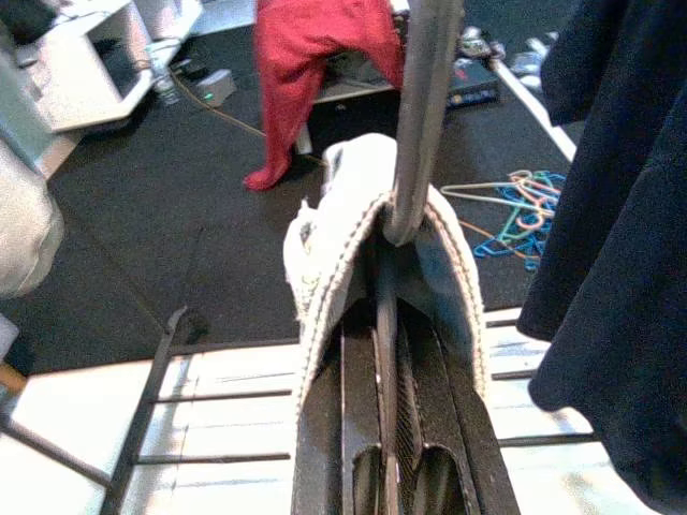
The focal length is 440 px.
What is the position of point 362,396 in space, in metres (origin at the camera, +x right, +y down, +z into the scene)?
(0.003, 0.023, 0.070)

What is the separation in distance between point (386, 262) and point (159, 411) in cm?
101.0

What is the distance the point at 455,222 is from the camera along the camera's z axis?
8.1cm

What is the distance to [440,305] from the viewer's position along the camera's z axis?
92 mm

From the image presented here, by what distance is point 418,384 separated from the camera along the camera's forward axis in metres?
0.073

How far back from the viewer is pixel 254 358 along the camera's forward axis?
39.07 inches

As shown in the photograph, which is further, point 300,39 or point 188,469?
point 300,39

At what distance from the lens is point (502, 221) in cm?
116.3

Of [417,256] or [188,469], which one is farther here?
[188,469]

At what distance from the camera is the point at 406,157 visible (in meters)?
0.065

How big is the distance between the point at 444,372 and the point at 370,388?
1.3 centimetres

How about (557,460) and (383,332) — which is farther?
(557,460)

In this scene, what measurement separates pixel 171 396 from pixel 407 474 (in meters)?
1.022

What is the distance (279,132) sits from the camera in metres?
1.319

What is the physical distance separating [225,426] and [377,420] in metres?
0.918

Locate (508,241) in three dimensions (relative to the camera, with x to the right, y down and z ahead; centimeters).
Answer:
(41.3, -2.5, 110.2)

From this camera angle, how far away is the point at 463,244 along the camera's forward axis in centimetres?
8.1
